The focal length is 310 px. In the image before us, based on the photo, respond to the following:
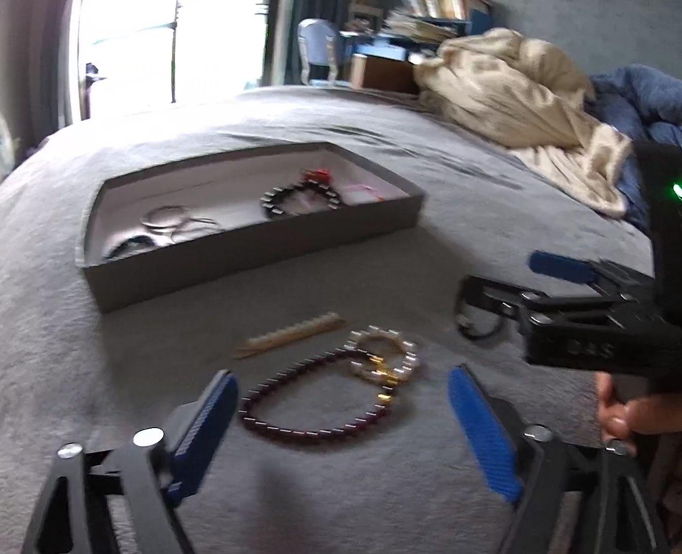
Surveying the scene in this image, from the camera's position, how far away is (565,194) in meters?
0.630

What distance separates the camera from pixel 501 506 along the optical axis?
8.9cm

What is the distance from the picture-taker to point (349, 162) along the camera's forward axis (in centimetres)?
37.3

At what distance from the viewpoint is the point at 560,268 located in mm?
200

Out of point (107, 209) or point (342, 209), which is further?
point (107, 209)

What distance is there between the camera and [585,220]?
0.479 m

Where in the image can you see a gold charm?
[390, 375]

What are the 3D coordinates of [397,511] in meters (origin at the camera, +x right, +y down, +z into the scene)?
(0.021, 0.086, 0.089)

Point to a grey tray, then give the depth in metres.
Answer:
[259, 247], 0.207 metres

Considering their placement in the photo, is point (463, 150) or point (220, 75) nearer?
point (463, 150)

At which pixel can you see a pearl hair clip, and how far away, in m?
(289, 336), 0.169 m

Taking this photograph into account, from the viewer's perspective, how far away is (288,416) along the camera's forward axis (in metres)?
0.128

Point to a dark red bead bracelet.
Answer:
(304, 411)

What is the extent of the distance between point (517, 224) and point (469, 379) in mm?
347

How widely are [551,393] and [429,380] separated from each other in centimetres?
8.7

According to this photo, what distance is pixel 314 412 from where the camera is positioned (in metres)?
0.131

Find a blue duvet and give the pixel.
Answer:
(671, 124)

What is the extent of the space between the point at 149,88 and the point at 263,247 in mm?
2957

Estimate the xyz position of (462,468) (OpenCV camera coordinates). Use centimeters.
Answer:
(5.1, 8.1, 10.6)

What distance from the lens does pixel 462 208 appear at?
1.200 feet

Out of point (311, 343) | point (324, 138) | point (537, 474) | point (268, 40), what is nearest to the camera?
point (537, 474)

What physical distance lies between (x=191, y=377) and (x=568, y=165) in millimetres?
967
